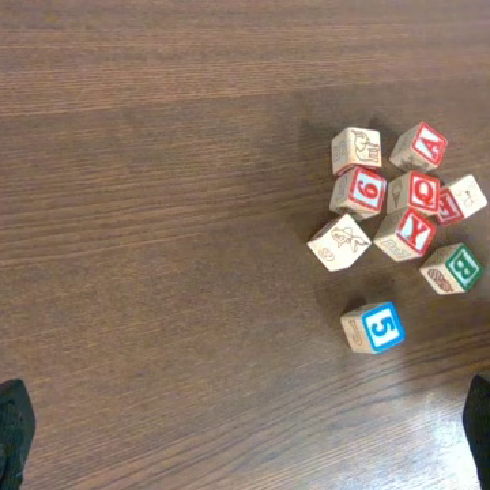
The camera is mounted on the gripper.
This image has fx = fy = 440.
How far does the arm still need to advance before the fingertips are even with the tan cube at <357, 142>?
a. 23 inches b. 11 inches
b.

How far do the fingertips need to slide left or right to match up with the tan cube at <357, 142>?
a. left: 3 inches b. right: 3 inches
b.

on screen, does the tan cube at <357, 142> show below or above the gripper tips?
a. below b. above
b.

